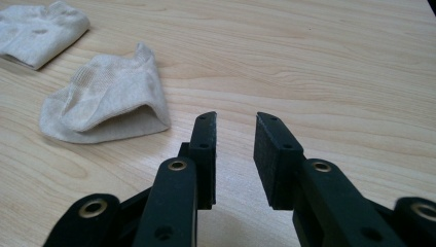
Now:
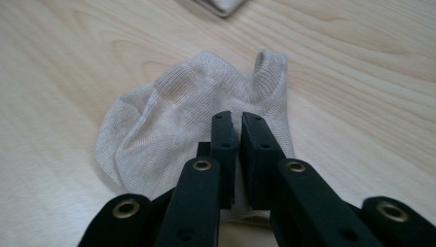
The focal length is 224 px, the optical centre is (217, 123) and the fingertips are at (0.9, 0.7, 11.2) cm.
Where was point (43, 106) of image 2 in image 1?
out of view
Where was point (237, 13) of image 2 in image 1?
[51, 65]
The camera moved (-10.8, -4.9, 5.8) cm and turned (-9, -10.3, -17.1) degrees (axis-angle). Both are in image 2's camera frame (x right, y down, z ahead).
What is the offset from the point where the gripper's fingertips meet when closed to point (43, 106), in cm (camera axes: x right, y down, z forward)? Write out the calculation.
Match in image 1: out of view, so can't triangulate
Estimated depth ≈ 12.4 cm
Right of the camera = (x - centre x) * depth / focal length = (43 - 217) * 12.4 / 224 = -9.6 cm
Down from the camera = (y - centre y) * depth / focal length = (106 - 123) * 12.4 / 224 = -0.9 cm
From the fingertips = (right, down, depth) - fingertips = (-9.6, -0.9, 12.4) - (0.9, 0.7, 11.2) = (-10.5, -1.6, 1.2) cm
Would closing now pinch that exact spot? no
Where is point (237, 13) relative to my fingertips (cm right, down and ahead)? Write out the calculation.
Match in image 1: (51, 65)
Lens distortion: small
With the camera's turn undone = (51, 65) rotated by (9, 10.3, 17.1) degrees = (125, -6)
Disparity in x = 125 - 237 = -112 px
Pixels from centre = 125 - 217 = -92 px
Depth = (focal length * move right - pixels from centre * move ahead) / disparity = (224 * (-10.8) - (-92) * 5.8) / (-112) = (-2419.2 - (-533.6)) / (-112) = -1885.6 / (-112) = 16.8 cm
Right of the camera = (x - centre x) * depth / focal length = (237 - 217) * 16.8 / 224 = 1.5 cm
Down from the camera = (y - centre y) * depth / focal length = (13 - 123) * 16.8 / 224 = -8.2 cm
From the fingertips = (right, down, depth) - fingertips = (1.5, -8.2, 16.8) - (0.9, 0.7, 11.2) = (0.6, -8.9, 5.6) cm
Would closing now pinch that exact spot? no
